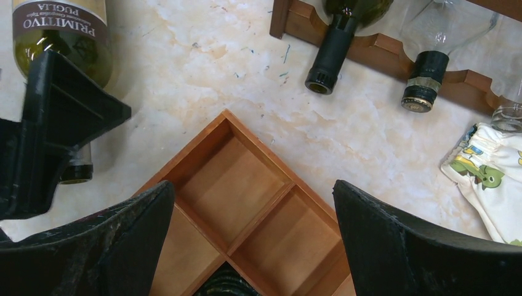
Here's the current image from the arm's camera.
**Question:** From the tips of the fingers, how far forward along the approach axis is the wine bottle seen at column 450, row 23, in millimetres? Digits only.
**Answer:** 176

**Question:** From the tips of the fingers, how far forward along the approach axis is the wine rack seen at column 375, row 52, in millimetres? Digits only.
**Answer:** 168

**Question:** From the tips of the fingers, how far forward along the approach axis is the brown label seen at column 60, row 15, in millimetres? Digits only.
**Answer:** 142

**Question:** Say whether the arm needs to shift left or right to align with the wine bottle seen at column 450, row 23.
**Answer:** right

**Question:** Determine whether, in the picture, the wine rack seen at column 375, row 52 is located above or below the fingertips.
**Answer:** above

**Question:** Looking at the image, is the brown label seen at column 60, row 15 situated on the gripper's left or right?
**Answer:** left

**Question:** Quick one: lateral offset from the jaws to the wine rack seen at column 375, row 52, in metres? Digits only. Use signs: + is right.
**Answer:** 0.121

